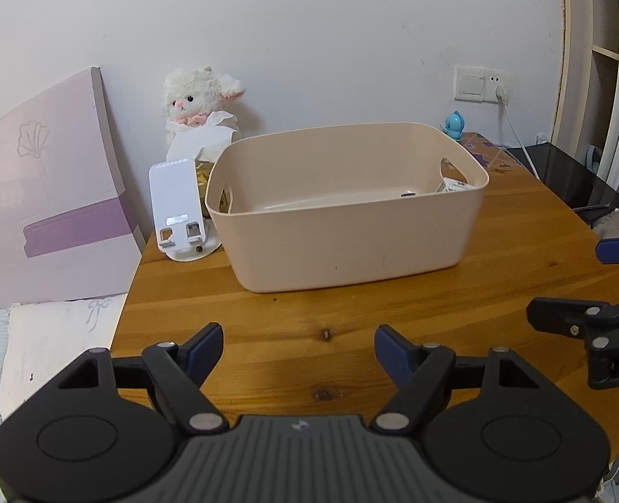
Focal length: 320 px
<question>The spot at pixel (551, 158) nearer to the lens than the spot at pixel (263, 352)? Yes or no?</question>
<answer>no</answer>
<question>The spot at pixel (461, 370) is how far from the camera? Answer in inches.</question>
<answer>Seen from the camera, the spot at pixel (461, 370) lies at a depth of 3.5 in.</answer>
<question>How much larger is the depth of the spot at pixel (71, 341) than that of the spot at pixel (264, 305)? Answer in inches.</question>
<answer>The spot at pixel (71, 341) is more remote from the camera than the spot at pixel (264, 305) by 10.3 in.</answer>
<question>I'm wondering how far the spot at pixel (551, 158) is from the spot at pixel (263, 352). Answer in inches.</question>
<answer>The straight-line distance between the spot at pixel (263, 352) and the spot at pixel (551, 158) is 34.4 in.</answer>
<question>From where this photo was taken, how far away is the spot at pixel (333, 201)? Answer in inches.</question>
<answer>From where the picture was taken, the spot at pixel (333, 201) is about 18.9 in away.</answer>
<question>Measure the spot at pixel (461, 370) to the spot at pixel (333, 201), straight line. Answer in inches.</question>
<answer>The estimated distance from the spot at pixel (333, 201) to the spot at pixel (461, 370) is 16.0 in.</answer>
